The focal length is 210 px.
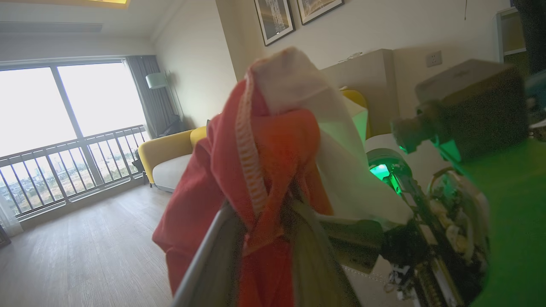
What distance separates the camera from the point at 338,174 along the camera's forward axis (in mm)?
119

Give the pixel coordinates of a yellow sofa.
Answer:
(170, 154)

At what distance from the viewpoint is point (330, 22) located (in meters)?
1.777

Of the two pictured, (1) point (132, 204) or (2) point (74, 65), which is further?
(2) point (74, 65)

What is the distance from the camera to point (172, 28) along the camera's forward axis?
2.847 metres

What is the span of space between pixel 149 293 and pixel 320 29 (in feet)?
7.191

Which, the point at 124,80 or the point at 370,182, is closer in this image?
the point at 370,182

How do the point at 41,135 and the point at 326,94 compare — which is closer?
the point at 326,94

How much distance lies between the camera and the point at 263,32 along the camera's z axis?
223.9cm

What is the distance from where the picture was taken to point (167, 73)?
332.3 cm

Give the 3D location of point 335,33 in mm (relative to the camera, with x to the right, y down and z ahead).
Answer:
(548, -980, 1776)

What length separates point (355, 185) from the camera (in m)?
0.120

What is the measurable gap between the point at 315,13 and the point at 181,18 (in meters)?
1.822

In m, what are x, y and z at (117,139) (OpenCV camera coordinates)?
(-2.357, -0.126, 3.166)

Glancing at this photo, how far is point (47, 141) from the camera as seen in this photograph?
8.580ft

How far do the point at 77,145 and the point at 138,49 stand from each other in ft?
5.467

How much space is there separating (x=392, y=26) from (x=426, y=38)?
9.74 inches

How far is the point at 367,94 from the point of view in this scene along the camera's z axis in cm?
144.1
